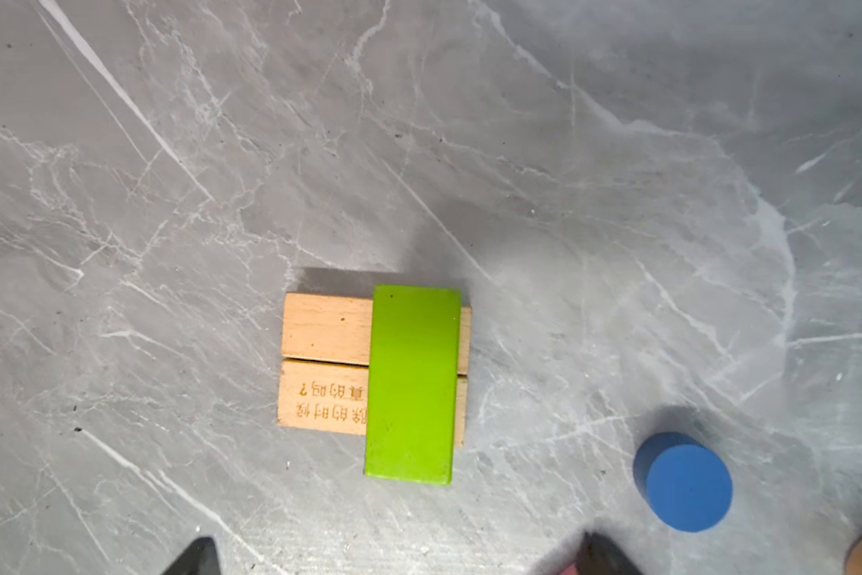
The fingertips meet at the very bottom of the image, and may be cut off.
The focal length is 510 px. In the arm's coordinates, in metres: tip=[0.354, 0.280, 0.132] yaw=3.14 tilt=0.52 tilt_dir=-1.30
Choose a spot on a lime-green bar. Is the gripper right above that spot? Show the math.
Lime-green bar: at (411, 383)
Going straight down, the gripper lands at: (429, 443)
Gap right in the image ~ -0.006 m
Gap up in the image ~ 0.018 m
Image right, in the arm's axes = (cos(yaw), sin(yaw)) = (cos(3.14), sin(3.14)) = (-1.000, 0.002)
Image up, in the arm's axes = (-sin(yaw), cos(yaw)) = (-0.002, -1.000)
Move = gap right * image right + gap up * image up = -0.006 * (-1.000, 0.002) + 0.018 * (-0.002, -1.000) = (0.006, -0.018) m
New position = tip + move = (0.354, 0.280) + (0.006, -0.018) = (0.360, 0.262) m
Distance to move = sqrt(0.006**2 + (-0.018)**2) = 0.019 m
Lined up (within 0.02 m)? 0.019 < 0.02, so yes
